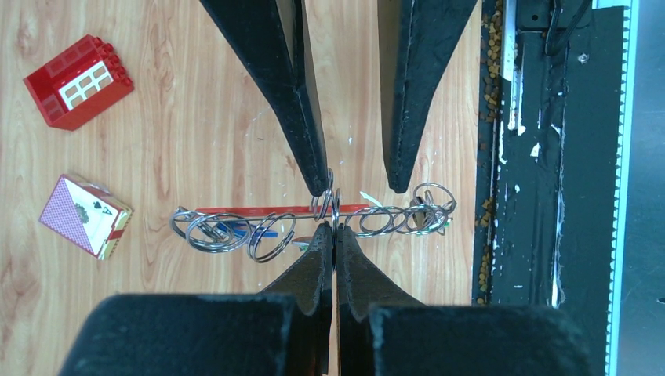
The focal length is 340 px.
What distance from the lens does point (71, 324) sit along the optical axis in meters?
0.417

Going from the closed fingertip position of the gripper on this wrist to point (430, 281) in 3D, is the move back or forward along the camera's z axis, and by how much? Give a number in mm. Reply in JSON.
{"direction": "forward", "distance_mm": 221}

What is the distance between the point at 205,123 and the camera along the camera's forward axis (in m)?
0.397

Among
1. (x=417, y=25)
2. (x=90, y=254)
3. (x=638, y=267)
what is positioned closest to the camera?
(x=417, y=25)

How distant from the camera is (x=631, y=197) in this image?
0.345 m

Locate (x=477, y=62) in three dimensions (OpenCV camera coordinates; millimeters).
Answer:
(150, -139, 364)

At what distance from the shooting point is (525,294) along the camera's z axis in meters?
0.359

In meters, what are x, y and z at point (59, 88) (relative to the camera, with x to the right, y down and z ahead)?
(-0.344, -0.126, 0.414)

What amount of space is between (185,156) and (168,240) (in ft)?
0.339

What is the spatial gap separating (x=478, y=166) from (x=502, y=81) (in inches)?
3.69

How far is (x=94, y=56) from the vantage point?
0.405 metres

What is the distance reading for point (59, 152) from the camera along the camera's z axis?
0.418 m

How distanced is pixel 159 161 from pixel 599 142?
0.488 metres

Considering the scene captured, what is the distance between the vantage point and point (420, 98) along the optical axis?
0.284 feet

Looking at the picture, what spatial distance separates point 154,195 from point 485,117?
0.396m

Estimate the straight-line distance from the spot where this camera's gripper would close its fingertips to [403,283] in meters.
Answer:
0.250

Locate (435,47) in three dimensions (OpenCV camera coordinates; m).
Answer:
(0.022, -0.032, 0.076)

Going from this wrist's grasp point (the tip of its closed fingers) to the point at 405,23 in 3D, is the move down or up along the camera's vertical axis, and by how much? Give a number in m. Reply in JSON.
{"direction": "up", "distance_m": 0.053}

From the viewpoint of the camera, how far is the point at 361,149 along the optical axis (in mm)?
377

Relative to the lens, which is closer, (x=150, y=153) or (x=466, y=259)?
(x=466, y=259)

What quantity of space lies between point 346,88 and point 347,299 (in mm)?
336

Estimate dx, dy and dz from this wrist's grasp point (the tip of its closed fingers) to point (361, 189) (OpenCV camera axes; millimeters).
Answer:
(26, -19, 228)

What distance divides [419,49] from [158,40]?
1.406 feet

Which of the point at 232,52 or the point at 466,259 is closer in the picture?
the point at 466,259

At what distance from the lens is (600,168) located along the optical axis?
13.69 inches

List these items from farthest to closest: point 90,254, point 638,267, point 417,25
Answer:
point 90,254 > point 638,267 > point 417,25
